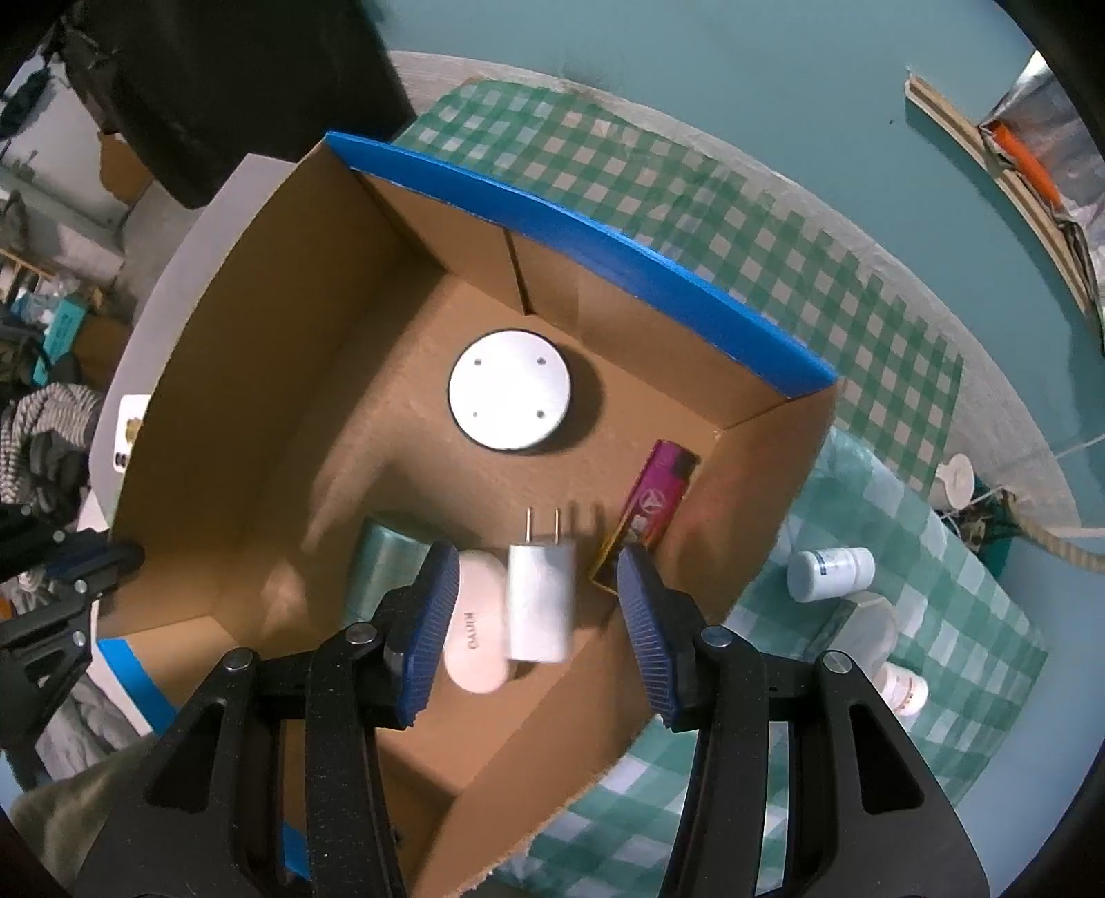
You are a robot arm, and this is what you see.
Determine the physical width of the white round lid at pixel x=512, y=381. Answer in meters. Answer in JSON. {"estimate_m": 0.057}
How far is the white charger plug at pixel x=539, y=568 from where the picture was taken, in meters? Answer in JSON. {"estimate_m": 0.167}
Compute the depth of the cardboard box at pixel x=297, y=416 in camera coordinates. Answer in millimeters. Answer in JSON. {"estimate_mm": 234}
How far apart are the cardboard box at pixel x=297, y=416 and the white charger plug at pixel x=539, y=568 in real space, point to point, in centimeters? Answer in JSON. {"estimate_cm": 17.6}
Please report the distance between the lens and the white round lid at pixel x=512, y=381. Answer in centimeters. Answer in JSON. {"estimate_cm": 19.5}
